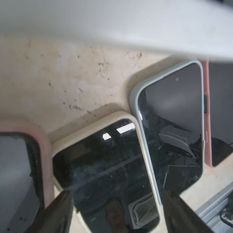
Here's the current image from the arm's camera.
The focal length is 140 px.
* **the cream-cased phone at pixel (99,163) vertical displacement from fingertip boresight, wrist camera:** Up by 0.2 in
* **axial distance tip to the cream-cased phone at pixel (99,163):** 0.8 in
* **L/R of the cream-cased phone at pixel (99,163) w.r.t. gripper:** Left
